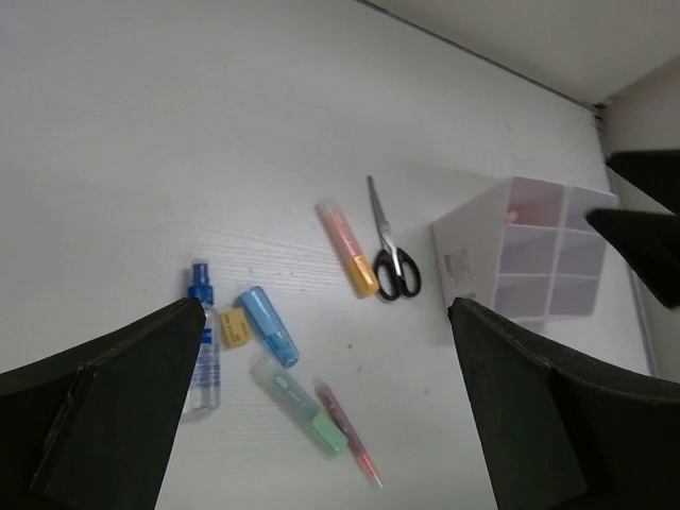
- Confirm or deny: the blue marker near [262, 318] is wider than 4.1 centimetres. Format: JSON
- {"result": false}
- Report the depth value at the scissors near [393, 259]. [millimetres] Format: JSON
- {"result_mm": 489}
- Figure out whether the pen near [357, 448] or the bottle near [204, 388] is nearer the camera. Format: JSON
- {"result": "bottle"}
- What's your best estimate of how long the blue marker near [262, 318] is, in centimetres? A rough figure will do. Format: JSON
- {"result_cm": 8}
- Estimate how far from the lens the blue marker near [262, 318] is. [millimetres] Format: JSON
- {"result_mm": 392}
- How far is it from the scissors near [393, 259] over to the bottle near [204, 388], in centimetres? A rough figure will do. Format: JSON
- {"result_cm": 25}
